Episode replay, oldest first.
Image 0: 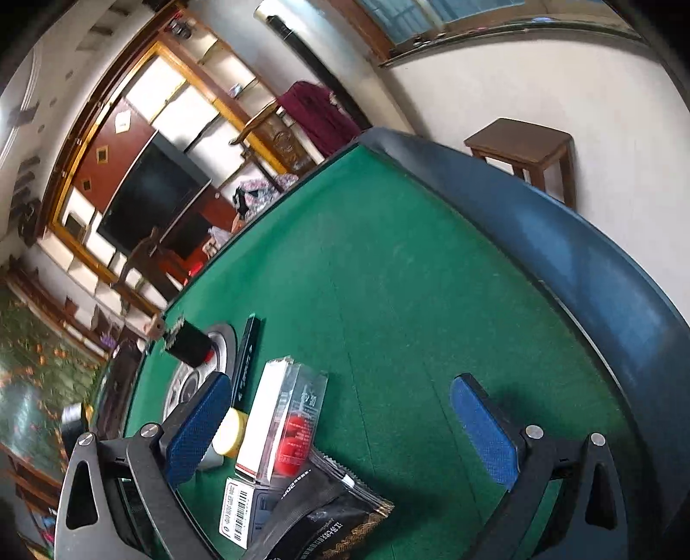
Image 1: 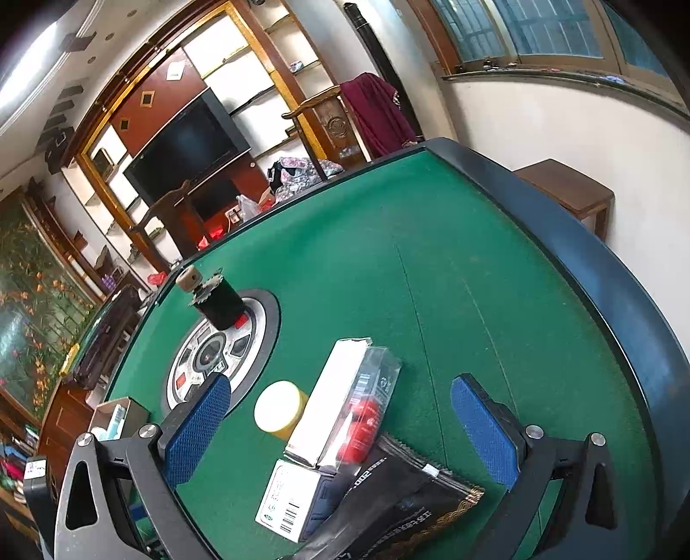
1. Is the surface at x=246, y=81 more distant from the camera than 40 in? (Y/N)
Y
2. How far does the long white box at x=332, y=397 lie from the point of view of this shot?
It's about 6.5 in away.
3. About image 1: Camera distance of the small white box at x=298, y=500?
The small white box at x=298, y=500 sits about 4.5 in away.
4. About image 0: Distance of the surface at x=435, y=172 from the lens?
10.3 in or so.
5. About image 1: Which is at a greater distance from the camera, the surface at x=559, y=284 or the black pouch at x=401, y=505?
The surface at x=559, y=284 is further away.
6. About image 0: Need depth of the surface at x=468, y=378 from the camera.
Its depth is about 3.9 in.
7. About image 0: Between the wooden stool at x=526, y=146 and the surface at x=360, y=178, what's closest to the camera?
That's the surface at x=360, y=178.
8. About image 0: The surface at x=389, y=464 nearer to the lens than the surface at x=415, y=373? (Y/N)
Y
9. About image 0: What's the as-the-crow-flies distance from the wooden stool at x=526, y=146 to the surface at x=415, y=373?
Roughly 33.0 in.
